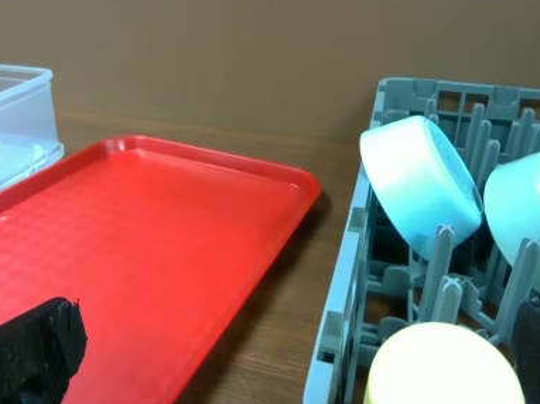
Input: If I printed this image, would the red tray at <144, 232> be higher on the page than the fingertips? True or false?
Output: True.
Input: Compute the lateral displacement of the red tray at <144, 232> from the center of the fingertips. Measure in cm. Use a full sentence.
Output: Centering the tool tip on the red tray at <144, 232> calls for a sideways translation of 14.4 centimetres left.
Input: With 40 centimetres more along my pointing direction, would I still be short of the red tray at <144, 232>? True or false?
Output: False
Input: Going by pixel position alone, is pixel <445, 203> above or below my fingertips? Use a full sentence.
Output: In the photo, pixel <445, 203> is above the fingertips.
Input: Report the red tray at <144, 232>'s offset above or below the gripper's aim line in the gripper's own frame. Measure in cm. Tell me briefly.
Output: Shift 17.5 centimetres down.
